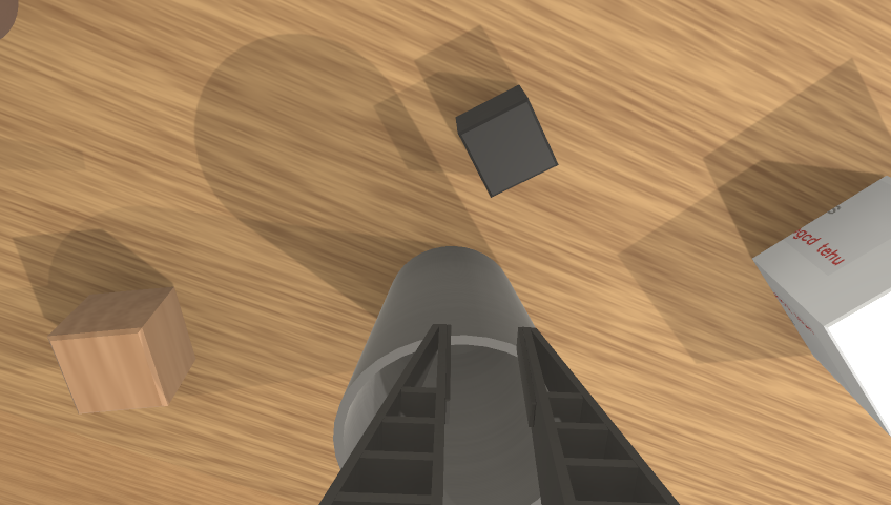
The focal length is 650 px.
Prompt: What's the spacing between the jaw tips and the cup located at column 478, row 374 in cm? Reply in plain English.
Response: The distance separating the cup located at column 478, row 374 from the fingertips is 11.6 cm.

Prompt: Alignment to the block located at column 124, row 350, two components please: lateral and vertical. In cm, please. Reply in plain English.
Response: The end effector points straight at the block located at column 124, row 350 after shifting 12.9 cm to the left and 4.9 cm down.

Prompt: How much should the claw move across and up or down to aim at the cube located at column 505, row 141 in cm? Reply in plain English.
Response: Pointing the fingers straight at the cube located at column 505, row 141 calls for a shift of 1.0 cm to the right and 2.7 cm up.

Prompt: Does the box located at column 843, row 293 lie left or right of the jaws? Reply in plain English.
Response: To line up with the box located at column 843, row 293, the gripper must shift right.

